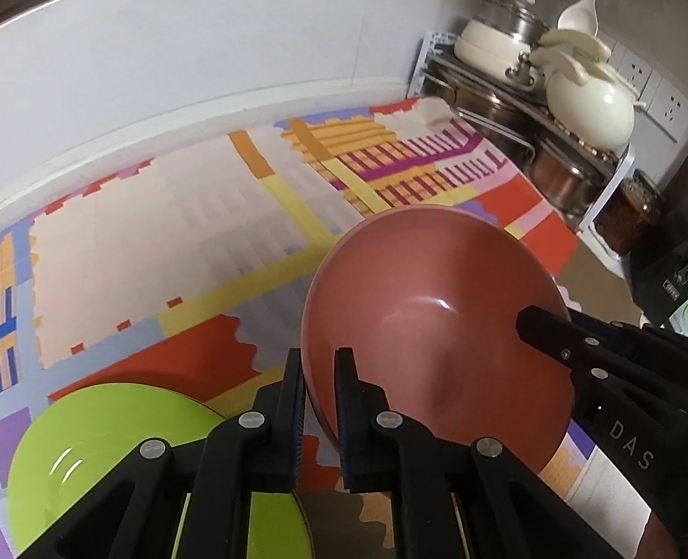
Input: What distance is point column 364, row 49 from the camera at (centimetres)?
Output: It's 41.3 centimetres away.
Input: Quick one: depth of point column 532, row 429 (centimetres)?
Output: Maybe 12.0 centimetres.
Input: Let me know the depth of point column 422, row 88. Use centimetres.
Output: The camera is 50.7 centimetres from point column 422, row 88.
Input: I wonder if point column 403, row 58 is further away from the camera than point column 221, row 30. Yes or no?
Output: yes
